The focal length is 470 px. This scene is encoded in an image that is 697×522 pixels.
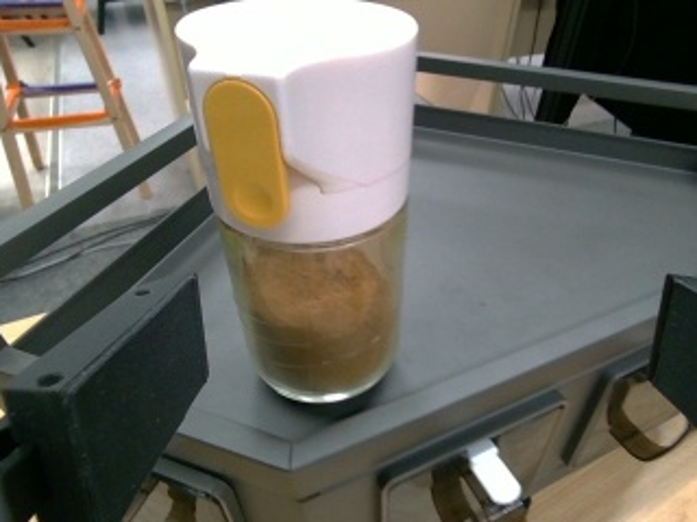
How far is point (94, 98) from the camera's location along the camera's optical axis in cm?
252.6

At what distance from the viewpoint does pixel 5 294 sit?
5.080 feet

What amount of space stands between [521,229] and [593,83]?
0.521 feet

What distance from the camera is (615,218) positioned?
299mm

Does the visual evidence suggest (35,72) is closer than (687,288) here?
No

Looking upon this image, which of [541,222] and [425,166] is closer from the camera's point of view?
[541,222]

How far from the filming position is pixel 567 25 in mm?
1068

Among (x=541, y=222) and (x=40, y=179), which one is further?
(x=40, y=179)

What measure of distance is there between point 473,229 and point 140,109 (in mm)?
2669

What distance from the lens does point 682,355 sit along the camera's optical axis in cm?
8.4

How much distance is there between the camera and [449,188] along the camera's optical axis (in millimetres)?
342

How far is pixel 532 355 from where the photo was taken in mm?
187

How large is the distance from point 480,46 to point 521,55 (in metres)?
0.14

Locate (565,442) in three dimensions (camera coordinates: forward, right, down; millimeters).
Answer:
(245, 116, 98)

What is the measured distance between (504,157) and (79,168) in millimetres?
2191

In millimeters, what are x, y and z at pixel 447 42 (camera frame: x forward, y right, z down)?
(1384, 296, -651)

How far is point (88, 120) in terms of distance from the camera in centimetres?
177.1
